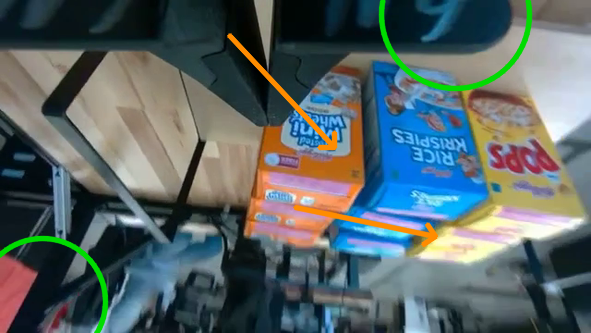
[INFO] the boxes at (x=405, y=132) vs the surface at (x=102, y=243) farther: the surface at (x=102, y=243)
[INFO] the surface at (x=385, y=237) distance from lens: 28.2 centimeters
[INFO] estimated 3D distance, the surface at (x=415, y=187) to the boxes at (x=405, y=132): 4.3 centimeters
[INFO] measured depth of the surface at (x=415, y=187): 19.3 centimeters
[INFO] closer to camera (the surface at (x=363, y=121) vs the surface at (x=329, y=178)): the surface at (x=329, y=178)
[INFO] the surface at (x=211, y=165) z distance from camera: 52.0 centimeters
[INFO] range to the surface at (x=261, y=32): 24.5 centimeters
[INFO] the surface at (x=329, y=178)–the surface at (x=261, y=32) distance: 13.6 centimeters
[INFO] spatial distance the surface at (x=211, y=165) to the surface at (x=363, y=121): 33.9 centimeters
